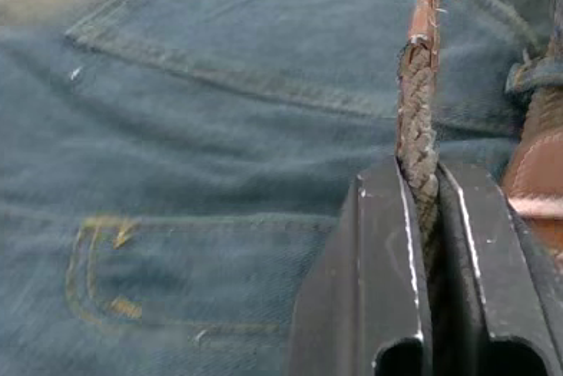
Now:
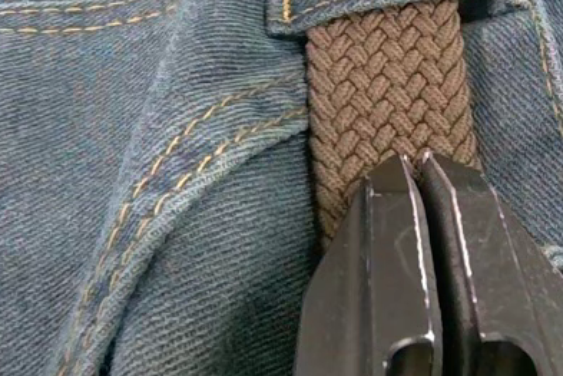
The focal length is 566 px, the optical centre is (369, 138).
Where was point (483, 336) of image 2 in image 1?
on the gripper
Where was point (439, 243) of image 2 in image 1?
on the gripper
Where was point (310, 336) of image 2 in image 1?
on the gripper
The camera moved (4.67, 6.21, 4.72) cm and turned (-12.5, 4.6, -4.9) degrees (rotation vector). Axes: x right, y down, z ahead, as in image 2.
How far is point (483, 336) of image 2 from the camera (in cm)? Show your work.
Same point in image 1: it moves with the camera, so can't triangulate
Depth by eye: about 5.8 cm
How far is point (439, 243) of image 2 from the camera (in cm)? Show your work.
Same point in image 1: it moves with the camera, so can't triangulate
Depth by eye: about 7.0 cm
